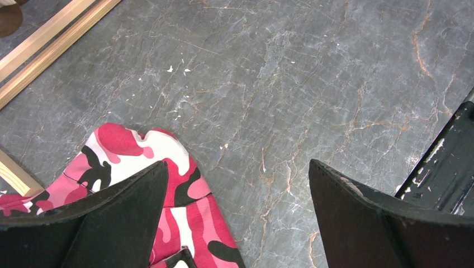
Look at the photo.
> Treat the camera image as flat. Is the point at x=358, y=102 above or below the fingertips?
above
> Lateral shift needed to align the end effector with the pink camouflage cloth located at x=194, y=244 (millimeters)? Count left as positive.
+50
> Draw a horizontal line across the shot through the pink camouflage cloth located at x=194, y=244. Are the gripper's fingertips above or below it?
above
